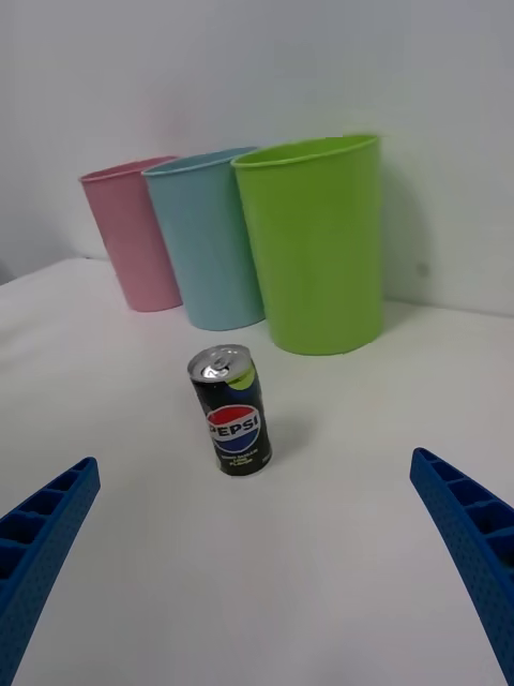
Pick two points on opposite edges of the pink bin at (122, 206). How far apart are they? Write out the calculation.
Actual size ≈ 26.3 cm
Edges: (127, 164), (151, 310)
Apparent size = sqrt((151 - 127)^2 + (310 - 164)^2) = 148 px
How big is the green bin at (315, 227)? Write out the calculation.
Actual size ≈ 26.4 cm
Edges: (304, 141), (325, 354)
Apparent size = sqrt((325 - 304)^2 + (354 - 141)^2) = 214 px
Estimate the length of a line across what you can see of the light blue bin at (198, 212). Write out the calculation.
Actual size ≈ 26.4 cm
Edges: (198, 156), (230, 328)
Apparent size = sqrt((230 - 198)^2 + (328 - 156)^2) = 175 px
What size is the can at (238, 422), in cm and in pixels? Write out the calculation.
Actual size ≈ 11.0 cm
Edges: (213, 346), (255, 470)
Apparent size = sqrt((255 - 213)^2 + (470 - 346)^2) = 131 px
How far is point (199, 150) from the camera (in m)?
0.675
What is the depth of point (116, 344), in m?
0.629
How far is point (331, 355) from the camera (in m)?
0.499
